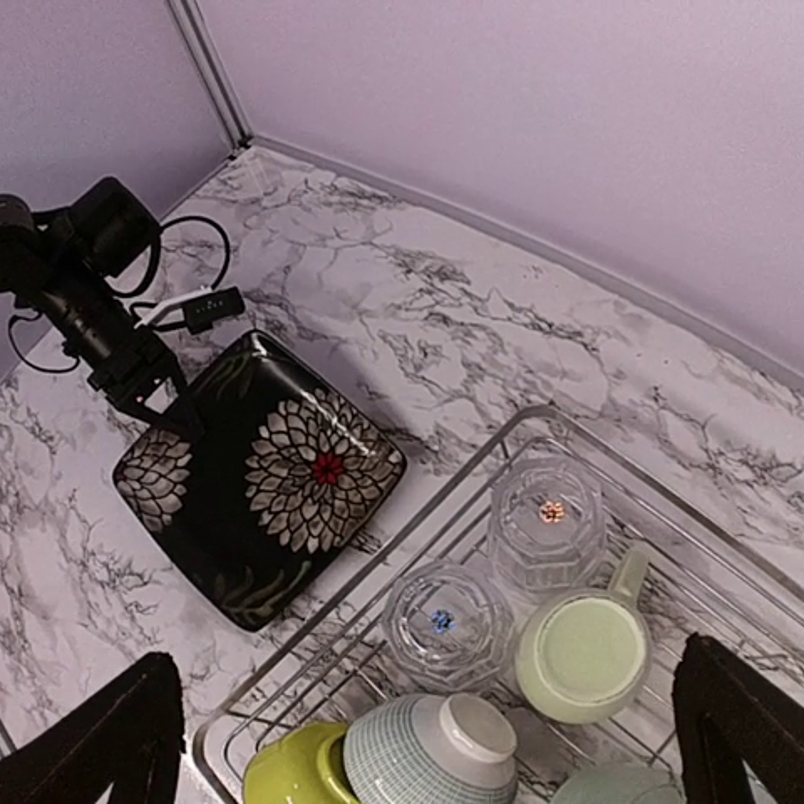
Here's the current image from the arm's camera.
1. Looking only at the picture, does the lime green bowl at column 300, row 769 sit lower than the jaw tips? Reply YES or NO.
YES
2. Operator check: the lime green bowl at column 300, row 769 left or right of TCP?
left
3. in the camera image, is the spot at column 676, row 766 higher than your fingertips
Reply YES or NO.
NO
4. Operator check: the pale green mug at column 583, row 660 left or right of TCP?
right
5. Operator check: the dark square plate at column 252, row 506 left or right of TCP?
left
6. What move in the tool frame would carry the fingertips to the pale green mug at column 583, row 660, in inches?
3 inches to the right, 6 inches down, 4 inches forward
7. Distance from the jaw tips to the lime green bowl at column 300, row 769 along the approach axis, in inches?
3 inches
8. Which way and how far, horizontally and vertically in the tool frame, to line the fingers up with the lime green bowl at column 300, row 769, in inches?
3 inches to the left, 8 inches down
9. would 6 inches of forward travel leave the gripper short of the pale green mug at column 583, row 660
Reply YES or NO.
NO
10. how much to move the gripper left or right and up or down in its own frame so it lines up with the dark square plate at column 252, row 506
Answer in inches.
5 inches to the left, 8 inches down
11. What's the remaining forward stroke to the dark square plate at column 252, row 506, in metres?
0.30 metres
